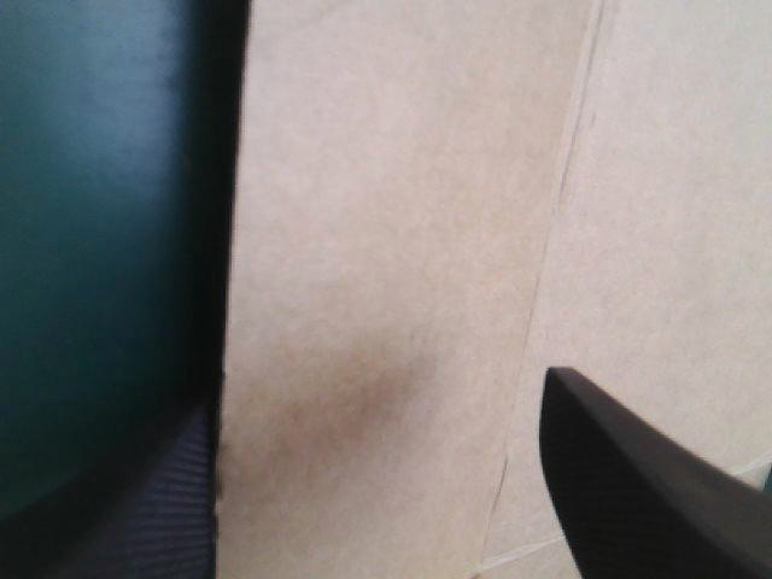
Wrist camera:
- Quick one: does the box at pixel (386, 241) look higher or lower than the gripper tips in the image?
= higher
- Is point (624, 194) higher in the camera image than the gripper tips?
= yes
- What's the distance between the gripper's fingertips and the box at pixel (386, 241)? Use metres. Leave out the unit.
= 0.035
